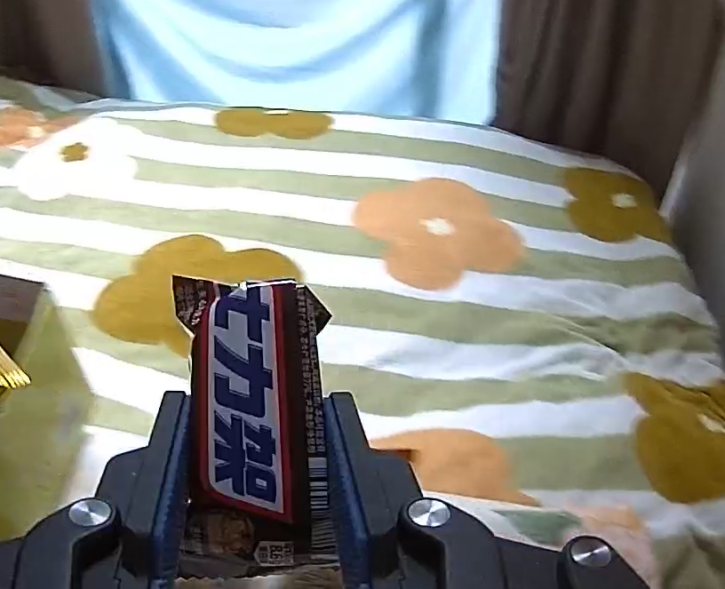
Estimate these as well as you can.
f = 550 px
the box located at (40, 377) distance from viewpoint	28.9 cm.
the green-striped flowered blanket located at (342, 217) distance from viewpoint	92.1 cm.
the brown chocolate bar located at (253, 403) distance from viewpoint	11.1 cm.
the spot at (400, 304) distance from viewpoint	79.2 cm.
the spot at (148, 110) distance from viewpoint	115.8 cm.
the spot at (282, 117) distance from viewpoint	114.8 cm.
